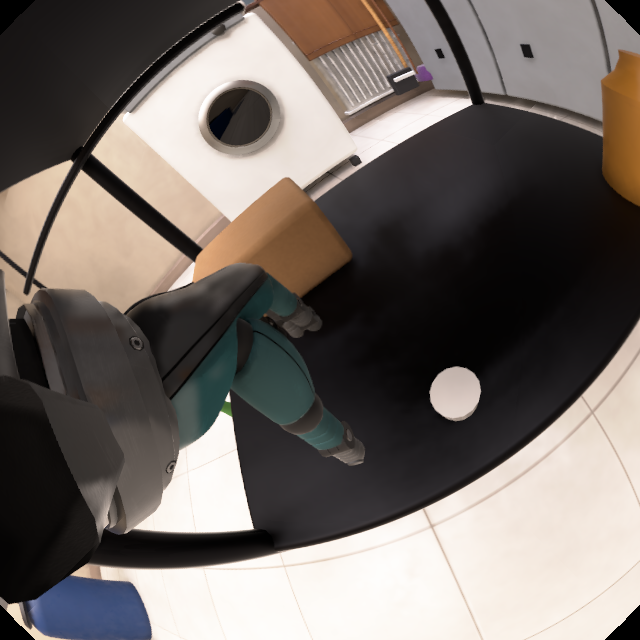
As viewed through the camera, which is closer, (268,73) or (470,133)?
(470,133)

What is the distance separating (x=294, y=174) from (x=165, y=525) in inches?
74.05

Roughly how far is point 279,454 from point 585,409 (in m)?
0.60

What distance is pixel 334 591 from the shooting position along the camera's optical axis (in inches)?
14.90

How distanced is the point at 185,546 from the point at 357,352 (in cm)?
25.3

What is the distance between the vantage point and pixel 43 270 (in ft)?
5.04

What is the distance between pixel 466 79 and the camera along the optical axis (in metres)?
0.35

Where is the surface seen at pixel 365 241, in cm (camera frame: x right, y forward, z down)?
(6.5, 35.3, -11.2)

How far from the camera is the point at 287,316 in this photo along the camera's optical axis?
0.575 ft

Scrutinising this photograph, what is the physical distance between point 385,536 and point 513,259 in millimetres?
586

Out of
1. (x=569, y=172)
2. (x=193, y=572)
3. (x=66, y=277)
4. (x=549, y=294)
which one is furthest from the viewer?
(x=66, y=277)

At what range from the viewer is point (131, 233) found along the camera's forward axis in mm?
1800

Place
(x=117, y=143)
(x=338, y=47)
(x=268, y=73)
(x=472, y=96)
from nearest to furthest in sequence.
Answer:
(x=472, y=96) → (x=268, y=73) → (x=338, y=47) → (x=117, y=143)

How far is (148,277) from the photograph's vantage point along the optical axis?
2.15m

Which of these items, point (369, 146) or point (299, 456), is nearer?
point (299, 456)

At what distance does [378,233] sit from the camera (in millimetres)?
347

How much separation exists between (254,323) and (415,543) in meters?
0.60

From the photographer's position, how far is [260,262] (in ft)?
1.00

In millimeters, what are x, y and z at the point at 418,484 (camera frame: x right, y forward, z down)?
(81, 171, 135)

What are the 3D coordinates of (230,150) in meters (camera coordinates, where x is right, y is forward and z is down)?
(-0.439, 1.024, -0.831)

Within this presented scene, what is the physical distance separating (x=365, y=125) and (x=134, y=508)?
235.8 centimetres

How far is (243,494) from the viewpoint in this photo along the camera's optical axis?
668 mm

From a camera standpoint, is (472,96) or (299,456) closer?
(299,456)
